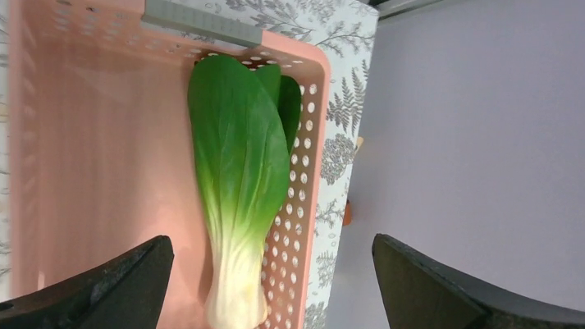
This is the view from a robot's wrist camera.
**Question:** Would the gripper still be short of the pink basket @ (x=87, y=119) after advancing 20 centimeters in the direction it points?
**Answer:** No.

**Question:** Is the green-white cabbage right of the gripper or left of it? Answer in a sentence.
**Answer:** The side of the gripper that the green-white cabbage is on is the left.

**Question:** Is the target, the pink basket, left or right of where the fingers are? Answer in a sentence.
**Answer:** The pink basket is positioned to the gripper's left.

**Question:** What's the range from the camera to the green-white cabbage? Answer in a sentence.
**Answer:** The green-white cabbage sits 27.1 centimeters from the camera.

